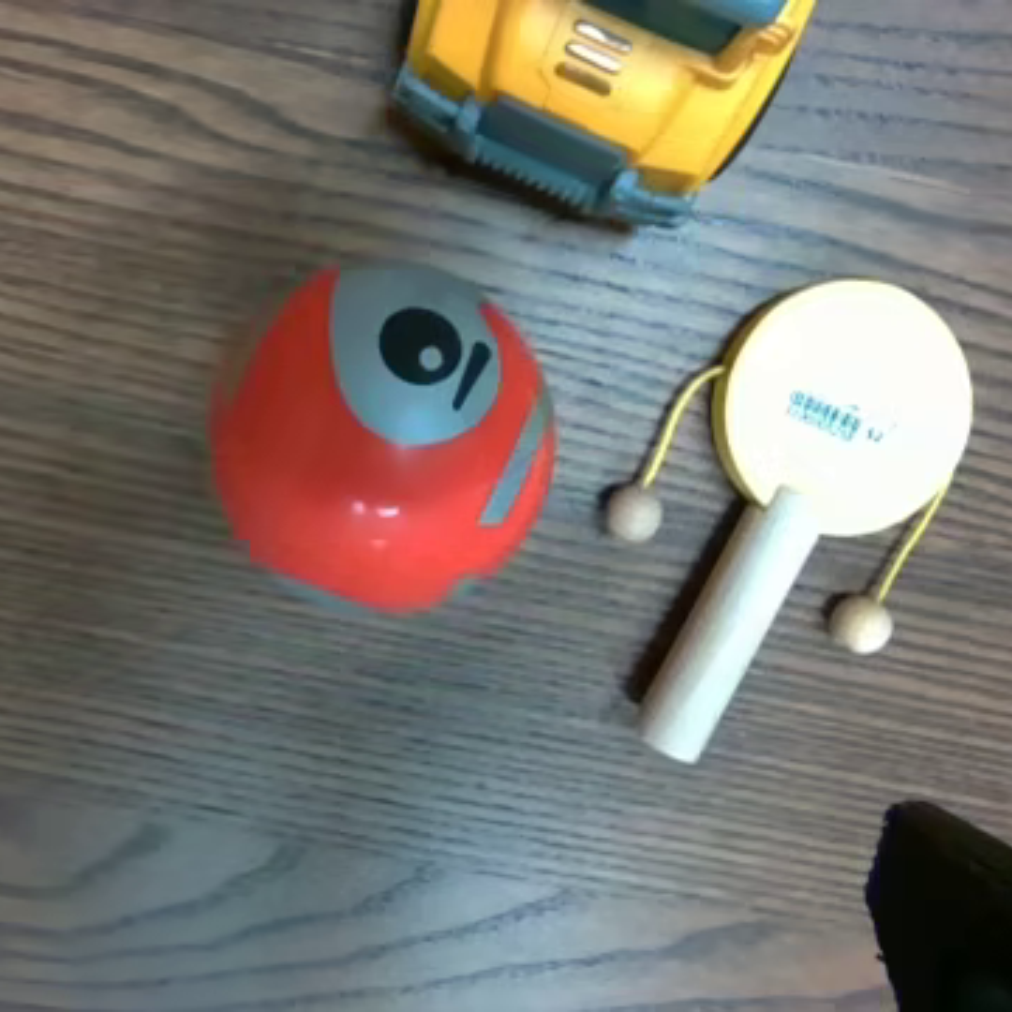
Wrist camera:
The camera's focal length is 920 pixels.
> Would shifting the red ball-shaped toy to the left, in the camera's view, reduce its clearance from the yellow toy truck?
[A] yes
[B] no
[B] no
> Scanning the photo from top to bottom, do you reach the red ball-shaped toy after the yellow toy truck?
[A] no
[B] yes
[B] yes
> Sorting by position in the frame with the lowest in the image listed first, which of the yellow toy truck or the red ball-shaped toy comes first?
[A] the yellow toy truck
[B] the red ball-shaped toy
[B] the red ball-shaped toy
> Suppose the yellow toy truck and the red ball-shaped toy trade spots. Would the yellow toy truck then be the one farther left in the image?
[A] yes
[B] no
[A] yes
